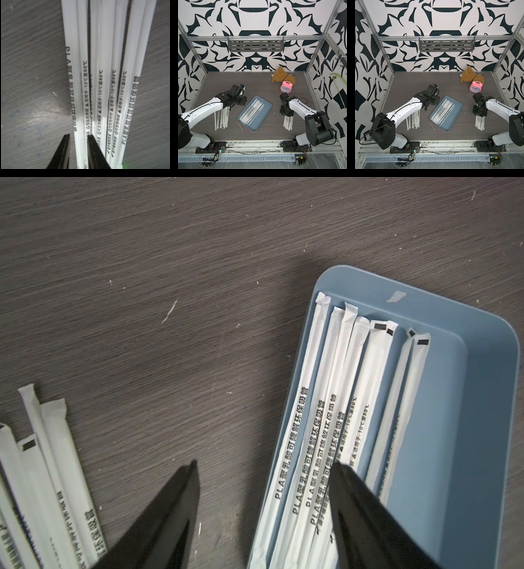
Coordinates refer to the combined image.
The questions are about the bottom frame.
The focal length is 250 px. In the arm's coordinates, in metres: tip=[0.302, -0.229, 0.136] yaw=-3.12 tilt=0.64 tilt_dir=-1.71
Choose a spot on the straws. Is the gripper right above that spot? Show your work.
Straws: pixel (320, 397)
Spot straight below the gripper: (241, 429)
Error right in the image ~ 0.068 m
Error up in the image ~ 0.026 m
Image right, in the arm's axes = (cos(yaw), sin(yaw)) = (cos(-3.12), sin(-3.12)) = (-1.000, -0.022)
Image up, in the arm's axes = (-sin(yaw), cos(yaw)) = (0.022, -1.000)
Move = error right * image right + error up * image up = 0.068 * (-1.000, -0.022) + 0.026 * (0.022, -1.000) = (-0.067, -0.027) m
Goal = tip + move = (0.302, -0.229) + (-0.067, -0.027) = (0.235, -0.256) m
Length of the move = sqrt((-0.067)**2 + (-0.027)**2) = 0.072 m
Lined up (within 0.02 m)? 0.072 >= 0.02, so no
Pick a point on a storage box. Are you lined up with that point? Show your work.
Storage box: pixel (472, 435)
Spot straight below the gripper: (241, 429)
Error right in the image ~ 0.205 m
Error up in the image ~ -0.007 m
Image right, in the arm's axes = (cos(yaw), sin(yaw)) = (cos(-3.12), sin(-3.12)) = (-1.000, -0.022)
Image up, in the arm's axes = (-sin(yaw), cos(yaw)) = (0.022, -1.000)
Move = error right * image right + error up * image up = 0.205 * (-1.000, -0.022) + (-0.007) * (0.022, -1.000) = (-0.205, 0.002) m
Goal = tip + move = (0.302, -0.229) + (-0.205, 0.002) = (0.097, -0.227) m
Length of the move = sqrt((-0.205)**2 + 0.002**2) = 0.205 m
Lined up (within 0.02 m)? 0.205 >= 0.02, so no
